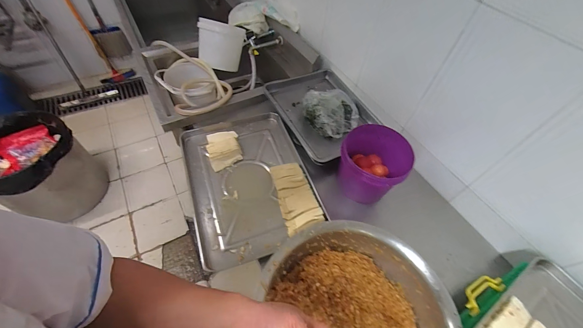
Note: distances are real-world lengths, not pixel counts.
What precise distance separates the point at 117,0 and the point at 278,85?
4.228ft

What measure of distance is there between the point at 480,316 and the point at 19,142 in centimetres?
201.6

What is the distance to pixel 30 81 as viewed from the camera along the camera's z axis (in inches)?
65.95

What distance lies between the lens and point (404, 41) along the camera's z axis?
2.984 ft

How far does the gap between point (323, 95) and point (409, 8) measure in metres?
0.399

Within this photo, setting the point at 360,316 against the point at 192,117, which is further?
the point at 192,117

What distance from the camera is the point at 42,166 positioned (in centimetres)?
114.8

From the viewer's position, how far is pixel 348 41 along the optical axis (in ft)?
4.307

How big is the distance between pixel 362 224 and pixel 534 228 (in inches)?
19.46

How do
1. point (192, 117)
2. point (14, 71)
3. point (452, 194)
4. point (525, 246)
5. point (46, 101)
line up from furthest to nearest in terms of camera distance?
1. point (46, 101)
2. point (14, 71)
3. point (192, 117)
4. point (452, 194)
5. point (525, 246)

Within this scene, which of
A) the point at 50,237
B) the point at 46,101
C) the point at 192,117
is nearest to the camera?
the point at 50,237

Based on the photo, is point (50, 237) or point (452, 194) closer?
point (50, 237)

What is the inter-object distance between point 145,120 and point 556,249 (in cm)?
223.5

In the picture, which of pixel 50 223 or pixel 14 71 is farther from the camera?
pixel 14 71

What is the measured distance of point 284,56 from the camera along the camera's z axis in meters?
1.267

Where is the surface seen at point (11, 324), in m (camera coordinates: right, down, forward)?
(-0.244, 0.140, 0.220)

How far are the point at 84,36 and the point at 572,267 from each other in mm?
2676

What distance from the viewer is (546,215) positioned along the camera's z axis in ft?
2.253

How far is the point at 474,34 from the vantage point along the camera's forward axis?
0.658m

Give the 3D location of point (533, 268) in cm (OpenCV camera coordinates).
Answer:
(64.2, 27.7, 66.7)

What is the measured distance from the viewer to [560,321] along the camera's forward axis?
2.023ft

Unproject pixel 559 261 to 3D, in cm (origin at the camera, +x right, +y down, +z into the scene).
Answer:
(72.7, 26.6, 68.5)

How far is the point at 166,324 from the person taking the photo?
378 millimetres
